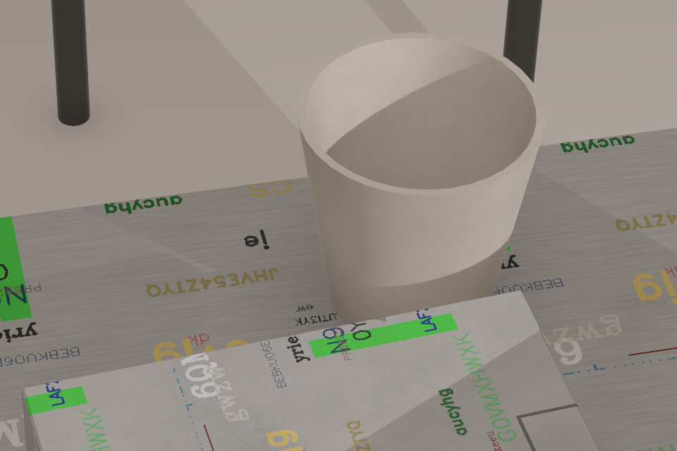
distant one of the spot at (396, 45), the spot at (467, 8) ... the spot at (467, 8)
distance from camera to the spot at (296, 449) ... 82.2 cm
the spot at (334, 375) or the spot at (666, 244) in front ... the spot at (334, 375)
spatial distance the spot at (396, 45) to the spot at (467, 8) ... 150.5 cm
